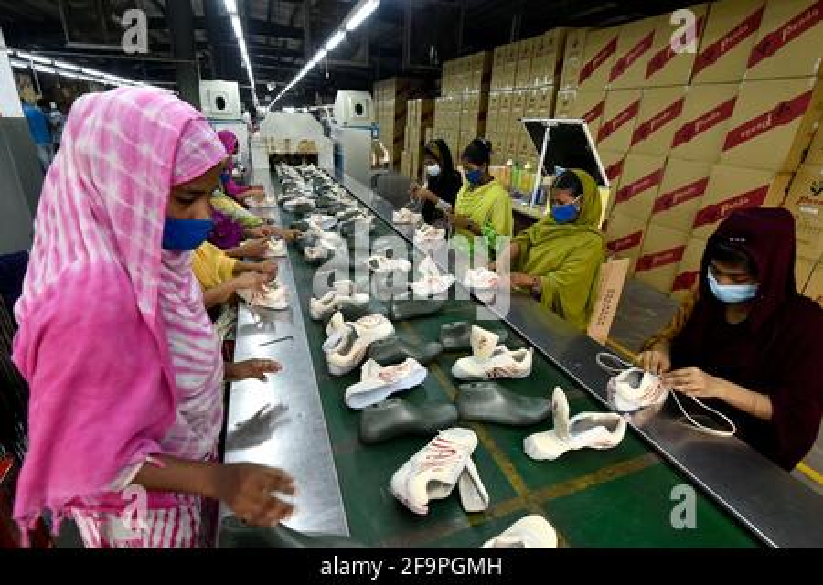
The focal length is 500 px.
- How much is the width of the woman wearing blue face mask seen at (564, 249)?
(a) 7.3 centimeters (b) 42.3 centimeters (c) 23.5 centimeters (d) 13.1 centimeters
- b
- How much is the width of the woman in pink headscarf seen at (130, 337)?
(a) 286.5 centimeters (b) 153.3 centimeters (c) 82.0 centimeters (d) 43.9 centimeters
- d
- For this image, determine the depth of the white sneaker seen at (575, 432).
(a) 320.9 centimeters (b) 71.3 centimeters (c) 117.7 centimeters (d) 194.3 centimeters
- c
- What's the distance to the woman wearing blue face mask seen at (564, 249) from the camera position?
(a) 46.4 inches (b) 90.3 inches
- b
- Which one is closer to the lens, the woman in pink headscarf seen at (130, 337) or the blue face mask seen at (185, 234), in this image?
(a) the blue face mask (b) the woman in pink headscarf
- b
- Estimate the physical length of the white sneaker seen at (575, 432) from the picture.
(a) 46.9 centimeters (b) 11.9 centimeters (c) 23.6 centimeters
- c
